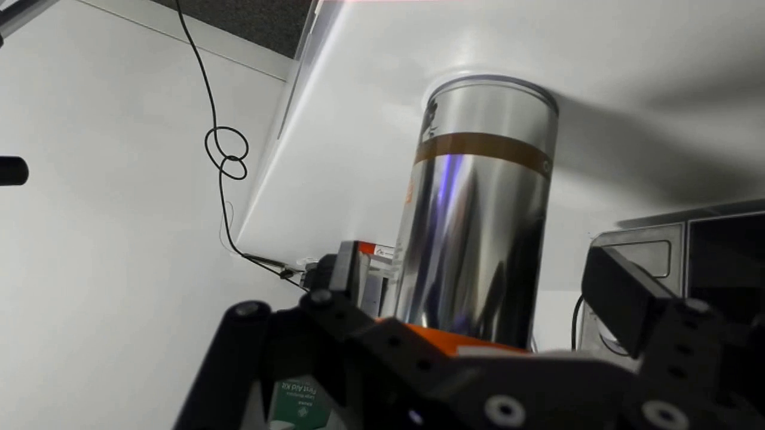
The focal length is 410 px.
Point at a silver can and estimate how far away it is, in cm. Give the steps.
Position in the image: (478, 227)
Edges: (454, 332), (505, 78)
Apparent size = √((505 − 454)² + (332 − 78)²) = 259 px
Actual size ≈ 12.5 cm
Depth = focal length × actual size / apparent size = 410 × 12.5 / 259 = 19.8 cm
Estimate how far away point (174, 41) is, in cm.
172.9
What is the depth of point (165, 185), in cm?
160.4
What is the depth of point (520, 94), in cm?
20.2
